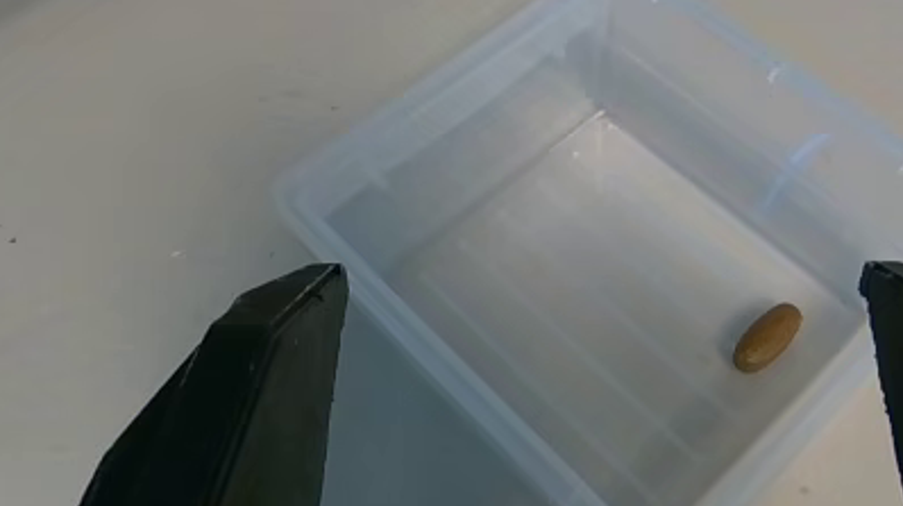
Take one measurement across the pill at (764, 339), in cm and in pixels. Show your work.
Actual size: about 2.1 cm
Edges: (736, 368), (797, 307)
Size in the image = sqrt((797 - 736)^2 + (368 - 307)^2) = 86 px
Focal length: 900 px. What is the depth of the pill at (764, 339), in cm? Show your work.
Distance from the camera = focal length * actual size / size in the image = 900 * 2.1 / 86 = 22.0 cm
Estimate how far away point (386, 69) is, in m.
0.267
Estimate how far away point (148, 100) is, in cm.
26.2
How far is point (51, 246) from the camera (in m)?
0.235
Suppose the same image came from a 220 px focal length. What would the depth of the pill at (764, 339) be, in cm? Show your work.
Distance from the camera = focal length * actual size / size in the image = 220 * 2.1 / 86 = 5.4 cm
